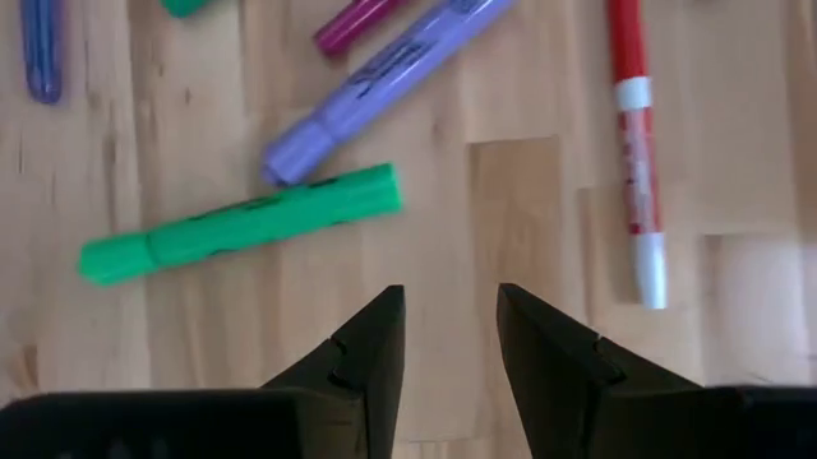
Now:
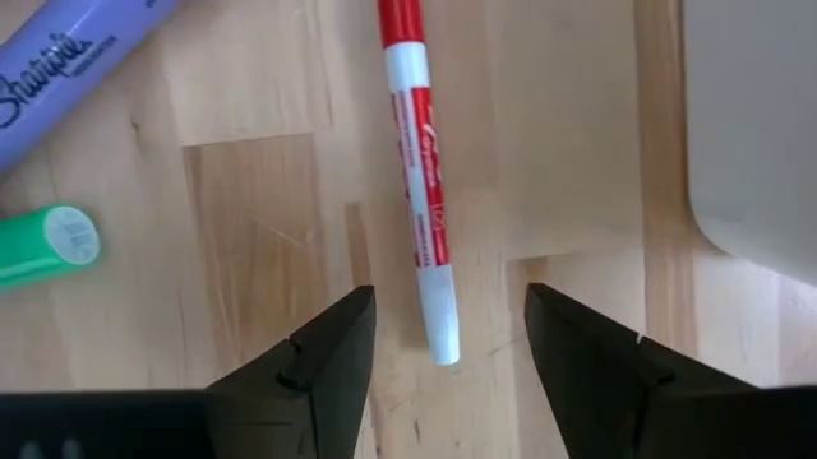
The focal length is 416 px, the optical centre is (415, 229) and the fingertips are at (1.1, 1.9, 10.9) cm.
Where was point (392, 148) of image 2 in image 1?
[614, 150]
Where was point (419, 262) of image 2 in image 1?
[638, 230]
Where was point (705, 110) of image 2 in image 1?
out of view
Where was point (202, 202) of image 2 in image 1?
[477, 184]
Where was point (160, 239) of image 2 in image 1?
[444, 206]
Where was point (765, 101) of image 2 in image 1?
out of view
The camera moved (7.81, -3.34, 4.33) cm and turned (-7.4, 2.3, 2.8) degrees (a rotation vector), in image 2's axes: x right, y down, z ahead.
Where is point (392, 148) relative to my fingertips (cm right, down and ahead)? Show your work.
In image 1: (614, 150)
Lens distortion: small
With the camera's turn undone = (614, 150) rotated by (7.4, -2.3, -2.8) degrees = (595, 85)
Shift in x = 595 - 392 = 203 px
Pixels from centre = 595 - 415 = 180 px
Depth = (focal length × move right - pixels from centre × move ahead) / shift = (416 × 7.81 - 180 × 4.33) / 203 = (3248.96 - 779.4) / 203 = 2469.56 / 203 = 12.2 cm
Right of the camera = (x - centre x) × depth / focal length = (392 - 415) × 12.2 / 416 = -0.7 cm
Down from the camera = (y - centre y) × depth / focal length = (148 - 229) × 12.2 / 416 = -2.4 cm
From the fingertips = (right, down, depth) - fingertips = (-0.7, -2.4, 12.2) - (1.1, 1.9, 10.9) = (-1.8, -4.3, 1.3) cm
Would closing now pinch that exact spot? no
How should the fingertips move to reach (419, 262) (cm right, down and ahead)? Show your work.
In image 1: (638, 230)
Lens distortion: small
With the camera's turn undone = (638, 230) rotated by (7.4, -2.3, -2.8) degrees = (617, 166)
Shift in x = 617 - 419 = 198 px
Pixels from centre = 617 - 415 = 202 px
Depth = (focal length × move right - pixels from centre × move ahead) / shift = (416 × 7.81 - 202 × 4.33) / 198 = (3248.96 - 874.66) / 198 = 2374.3 / 198 = 12.0 cm
Right of the camera = (x - centre x) × depth / focal length = (419 - 415) × 12.0 / 416 = 0.1 cm
Down from the camera = (y - centre y) × depth / focal length = (262 - 229) × 12.0 / 416 = 1.0 cm
From the fingertips = (right, down, depth) - fingertips = (0.1, 1.0, 12.0) - (1.1, 1.9, 10.9) = (-1.0, -0.9, 1.1) cm
Would closing now pinch that exact spot? maybe
